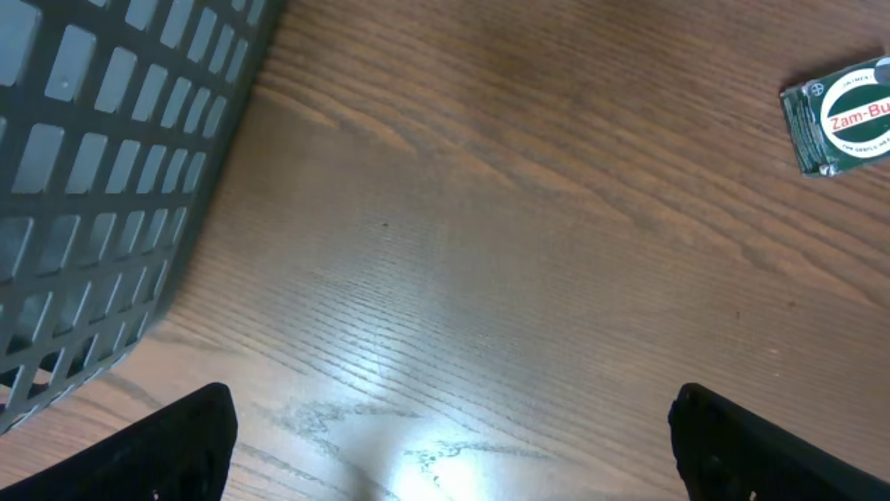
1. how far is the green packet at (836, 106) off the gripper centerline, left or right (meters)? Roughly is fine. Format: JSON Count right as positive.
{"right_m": 0.25}
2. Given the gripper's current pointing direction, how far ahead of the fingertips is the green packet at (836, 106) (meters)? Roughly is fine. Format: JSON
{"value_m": 0.23}
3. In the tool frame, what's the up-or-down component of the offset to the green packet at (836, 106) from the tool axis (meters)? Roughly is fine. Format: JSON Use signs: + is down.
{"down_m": -0.03}
